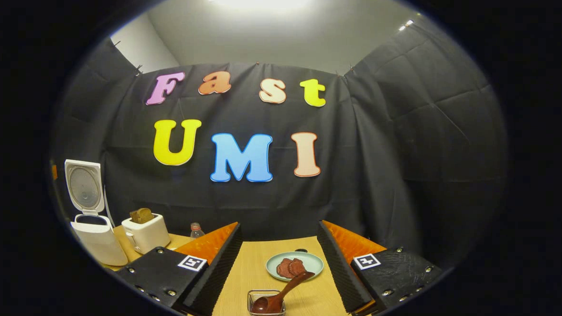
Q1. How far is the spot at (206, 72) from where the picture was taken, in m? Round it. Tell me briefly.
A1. Roughly 0.87 metres.

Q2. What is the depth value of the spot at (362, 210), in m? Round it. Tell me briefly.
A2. About 0.78 metres.

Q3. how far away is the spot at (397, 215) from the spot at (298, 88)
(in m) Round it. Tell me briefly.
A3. Around 1.13 metres.

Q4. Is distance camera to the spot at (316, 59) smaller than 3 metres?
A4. Yes

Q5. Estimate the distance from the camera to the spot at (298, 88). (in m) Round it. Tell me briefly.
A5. 1.00 metres, roughly.

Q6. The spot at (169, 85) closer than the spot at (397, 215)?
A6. No

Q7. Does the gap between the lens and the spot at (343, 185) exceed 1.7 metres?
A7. No

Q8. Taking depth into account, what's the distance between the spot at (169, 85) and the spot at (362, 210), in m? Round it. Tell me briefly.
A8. ~1.61 metres

